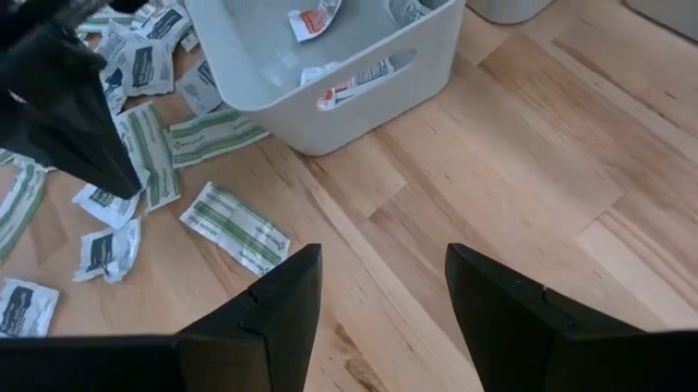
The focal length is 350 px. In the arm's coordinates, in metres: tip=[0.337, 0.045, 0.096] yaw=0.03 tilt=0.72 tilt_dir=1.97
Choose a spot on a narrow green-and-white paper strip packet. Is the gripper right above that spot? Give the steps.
Narrow green-and-white paper strip packet: pixel (216, 216)
Spot straight below the gripper: (428, 279)
Offset right in the picture ≈ -0.142 m
Offset up in the picture ≈ 0.044 m
Picture right, in the arm's axes = (cos(yaw), sin(yaw)) = (cos(0.03), sin(0.03)) = (1.000, 0.030)
Picture up, in the arm's axes = (-sin(yaw), cos(yaw)) = (-0.030, 1.000)
Move = offset right * picture right + offset up * picture up = -0.142 * (1.000, 0.030) + 0.044 * (-0.030, 1.000) = (-0.143, 0.040) m
Goal = tip + move = (0.337, 0.045) + (-0.143, 0.040) = (0.194, 0.085) m
Distance to move = sqrt((-0.143)^2 + 0.040^2) = 0.148 m
Lined up (within 0.02 m)? 0.148 >= 0.02, so no
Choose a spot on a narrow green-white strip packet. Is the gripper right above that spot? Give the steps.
Narrow green-white strip packet: pixel (136, 121)
Spot straight below the gripper: (428, 279)
Offset right in the picture ≈ -0.220 m
Offset up in the picture ≈ 0.125 m
Picture right, in the arm's axes = (cos(yaw), sin(yaw)) = (cos(0.03), sin(0.03)) = (1.000, 0.030)
Picture up, in the arm's axes = (-sin(yaw), cos(yaw)) = (-0.030, 1.000)
Move = offset right * picture right + offset up * picture up = -0.220 * (1.000, 0.030) + 0.125 * (-0.030, 1.000) = (-0.224, 0.118) m
Goal = tip + move = (0.337, 0.045) + (-0.224, 0.118) = (0.113, 0.163) m
Distance to move = sqrt((-0.224)^2 + 0.118^2) = 0.253 m
Lined up (within 0.02 m)? 0.253 >= 0.02, so no
